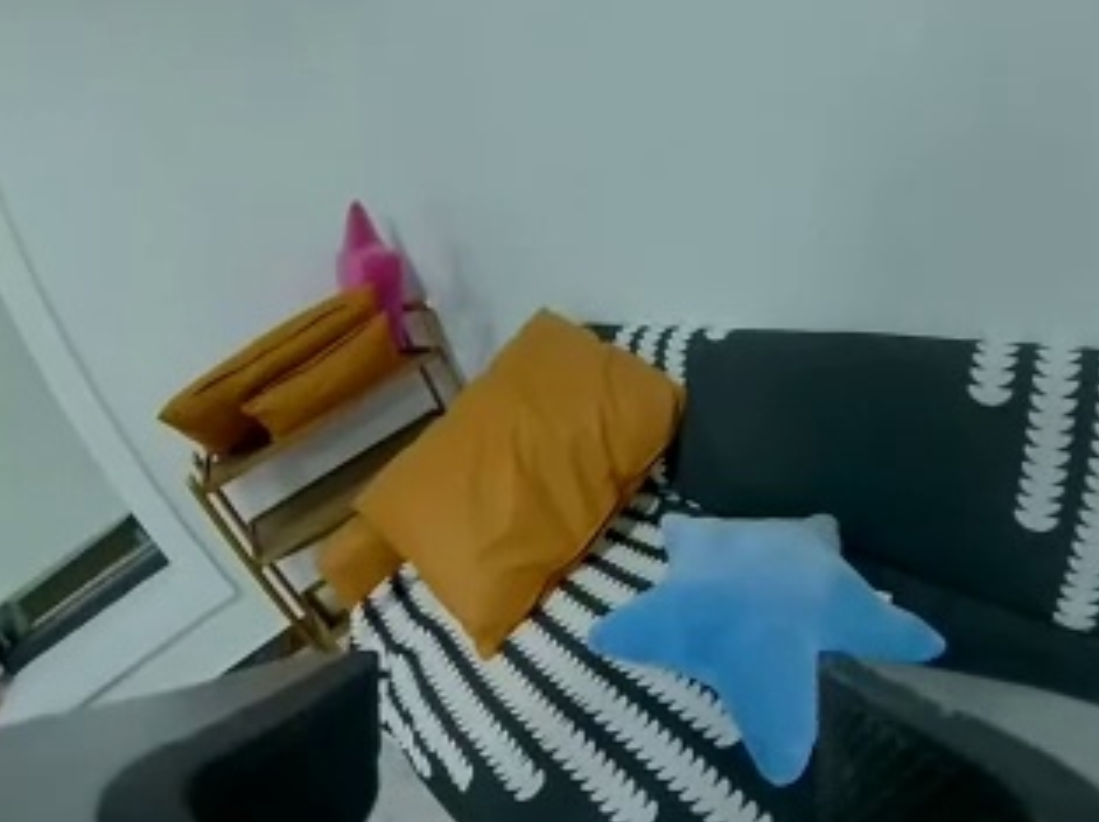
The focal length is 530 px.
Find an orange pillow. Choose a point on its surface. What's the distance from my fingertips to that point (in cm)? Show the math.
Where the fingertips would meet: pixel (555, 655), depth ≈ 10.7 cm
Orange pillow: pixel (512, 463), depth ≈ 79.1 cm
Ahead = object depth − fingertip depth = 79.1 − 10.7 = 68.4 cm
Right of the fingertips ≈ -10.6 cm
Down from the fingertips ≈ 3.2 cm
Distance = √(ahead² + right² + down²) = √(68.4² + (-10.6)² + 3.2²) = 69.3 cm
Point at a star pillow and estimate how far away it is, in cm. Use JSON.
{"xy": [757, 610], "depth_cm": 46.1}
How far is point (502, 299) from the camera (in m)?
1.27
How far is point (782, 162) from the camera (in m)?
0.57
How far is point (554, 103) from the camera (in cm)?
79.0
